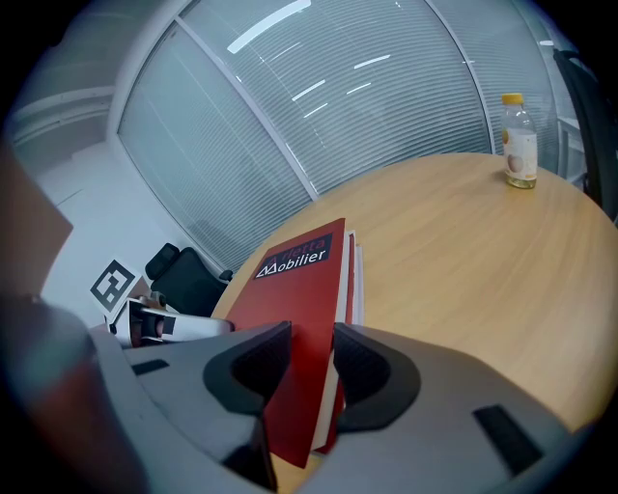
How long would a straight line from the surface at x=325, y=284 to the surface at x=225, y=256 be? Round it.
1.25m.
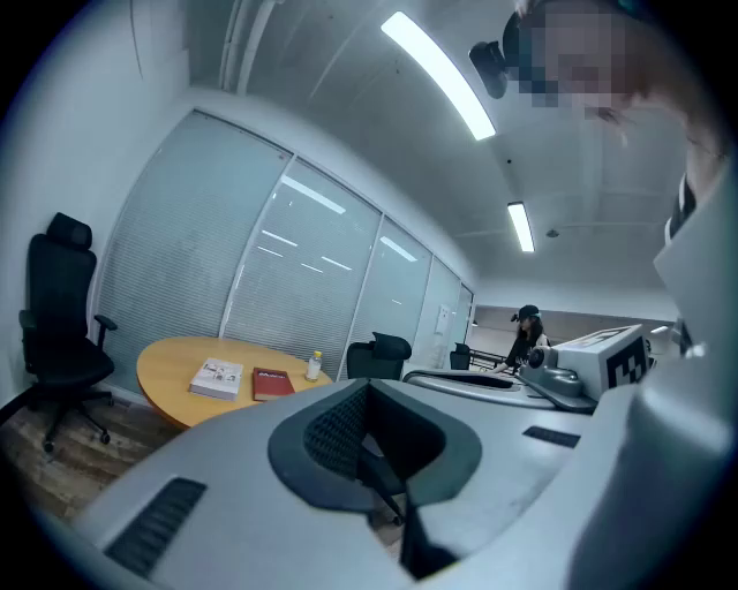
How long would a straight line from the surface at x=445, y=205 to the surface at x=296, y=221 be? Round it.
2.59m.
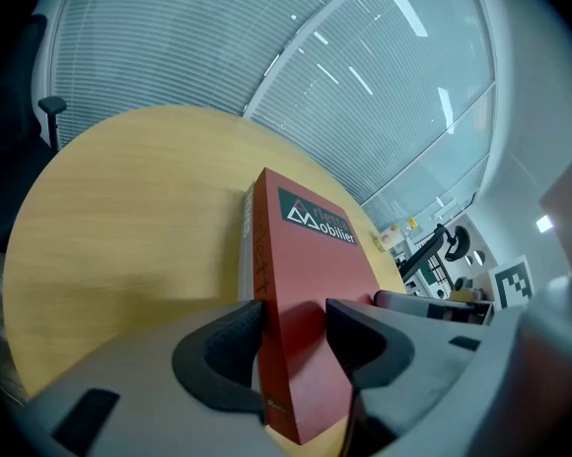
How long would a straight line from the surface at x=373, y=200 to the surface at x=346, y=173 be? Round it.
0.47m.
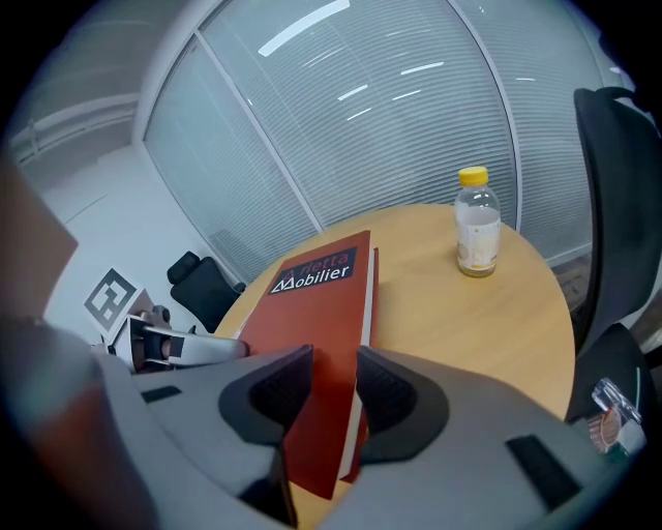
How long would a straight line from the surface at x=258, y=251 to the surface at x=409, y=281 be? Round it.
1.12m.
